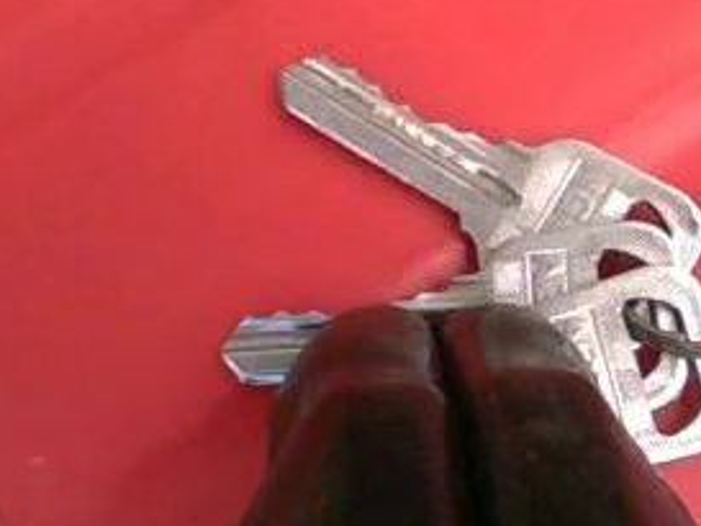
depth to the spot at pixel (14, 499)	0.109 meters
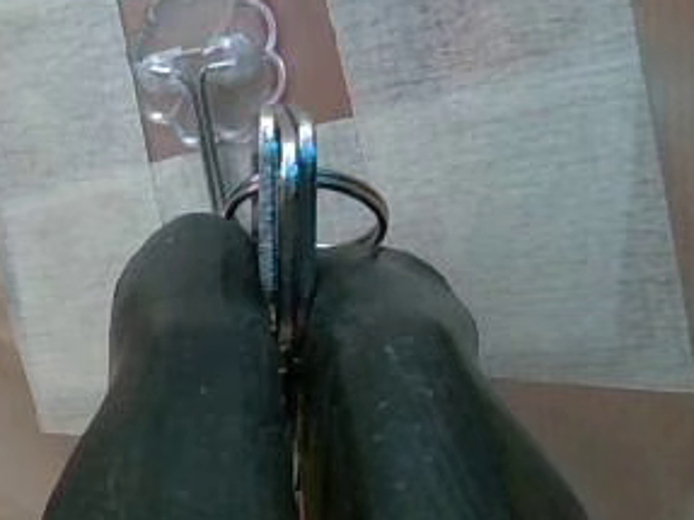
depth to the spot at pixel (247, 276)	0.095 meters
